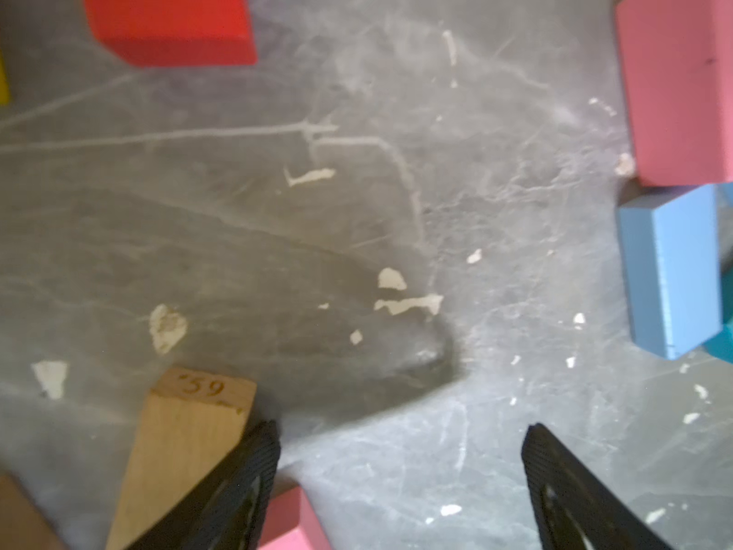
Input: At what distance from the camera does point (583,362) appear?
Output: Around 12.2 centimeters
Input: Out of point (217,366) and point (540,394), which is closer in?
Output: Point (217,366)
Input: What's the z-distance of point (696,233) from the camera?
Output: Around 10.1 centimeters
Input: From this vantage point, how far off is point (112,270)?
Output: Around 8.8 centimeters
